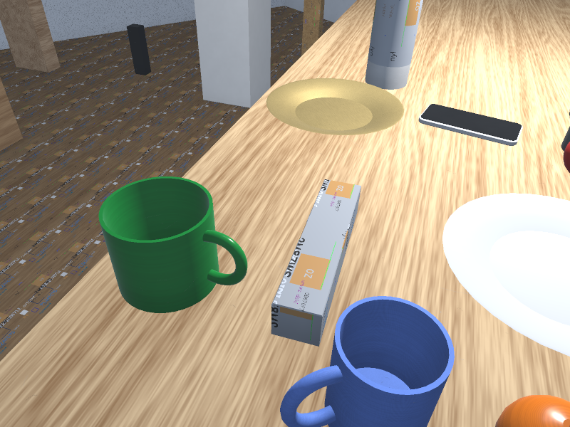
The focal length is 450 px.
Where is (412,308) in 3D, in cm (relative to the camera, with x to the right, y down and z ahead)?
(8.3, 6.2, 28.9)

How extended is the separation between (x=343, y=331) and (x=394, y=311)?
38mm

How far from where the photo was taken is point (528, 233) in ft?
1.551

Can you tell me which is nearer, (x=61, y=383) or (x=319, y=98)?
(x=61, y=383)

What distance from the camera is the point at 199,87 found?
260.1 centimetres

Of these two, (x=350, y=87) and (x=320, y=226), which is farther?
(x=350, y=87)

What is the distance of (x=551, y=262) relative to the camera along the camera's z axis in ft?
1.433

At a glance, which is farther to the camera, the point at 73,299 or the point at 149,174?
the point at 149,174

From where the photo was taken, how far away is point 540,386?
334 mm

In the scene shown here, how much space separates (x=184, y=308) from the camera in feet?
1.261

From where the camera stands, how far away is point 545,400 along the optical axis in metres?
0.268

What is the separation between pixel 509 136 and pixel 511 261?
275 mm

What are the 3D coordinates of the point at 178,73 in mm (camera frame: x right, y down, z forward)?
(-664, -872, 2774)

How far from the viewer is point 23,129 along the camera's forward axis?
84.39 inches

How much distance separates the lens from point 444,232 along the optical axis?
0.446 metres

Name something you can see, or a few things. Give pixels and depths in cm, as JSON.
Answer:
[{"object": "phone", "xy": [472, 124], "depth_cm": 66.9}, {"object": "plate", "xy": [335, 106], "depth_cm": 71.8}, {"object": "mug", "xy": [170, 260], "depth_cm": 34.7}, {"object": "box", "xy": [315, 265], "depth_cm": 37.8}]

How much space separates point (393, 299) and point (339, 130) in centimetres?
40.0

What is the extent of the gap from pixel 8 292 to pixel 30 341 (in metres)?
1.161
